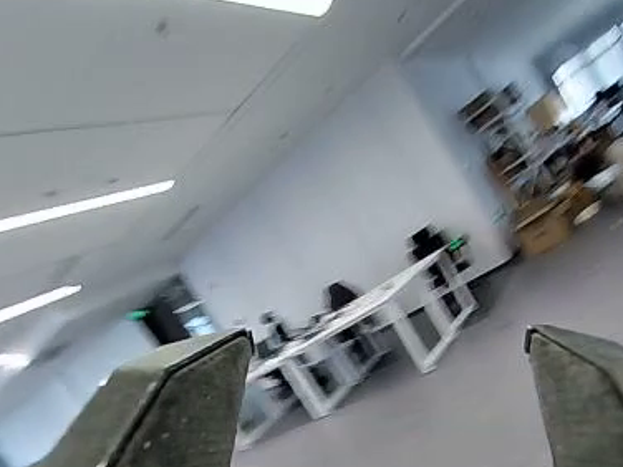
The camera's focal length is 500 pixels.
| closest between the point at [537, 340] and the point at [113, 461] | point at [113, 461] |
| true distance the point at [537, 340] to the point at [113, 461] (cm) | 7.2 |
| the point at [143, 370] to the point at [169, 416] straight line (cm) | 1.0 |
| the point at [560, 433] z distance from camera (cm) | 7.7 |
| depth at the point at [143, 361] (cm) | 8.0 |
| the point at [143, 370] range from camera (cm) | 7.6 |
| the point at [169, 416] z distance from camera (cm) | 6.9 |
